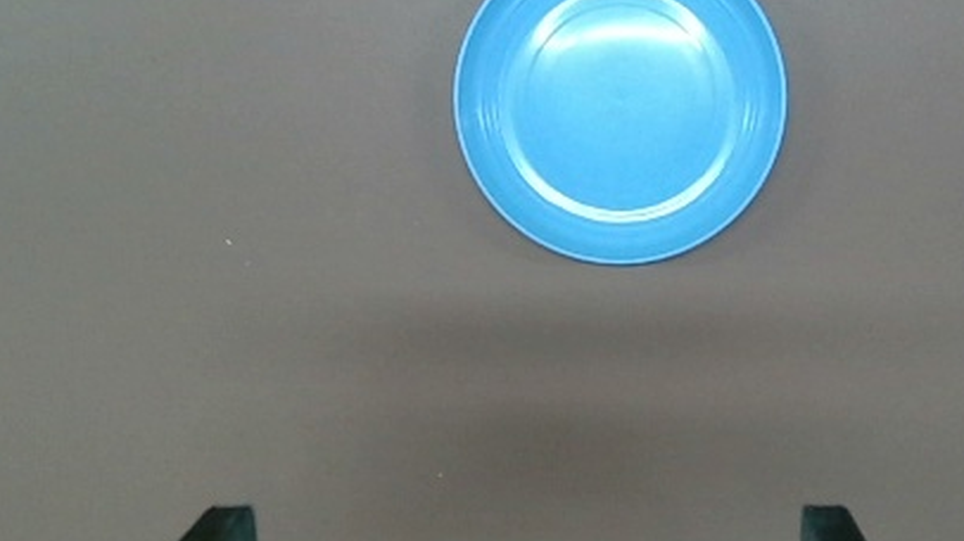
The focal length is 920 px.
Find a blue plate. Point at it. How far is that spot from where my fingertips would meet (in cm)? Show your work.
Where the fingertips would meet: pixel (531, 526), depth ≈ 16.4 cm
Blue plate: pixel (620, 84), depth ≈ 56.1 cm
Forward = object depth - fingertip depth = 56.1 - 16.4 = 39.7 cm
Right of the fingertips ≈ 3.0 cm
Down from the fingertips ≈ -12.0 cm
Total distance = √(forward² + right² + down²) = √(39.7² + 3.0² + (-12.0)²) = 41.6 cm
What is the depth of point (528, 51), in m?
0.558
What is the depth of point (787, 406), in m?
0.583
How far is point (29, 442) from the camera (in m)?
0.603
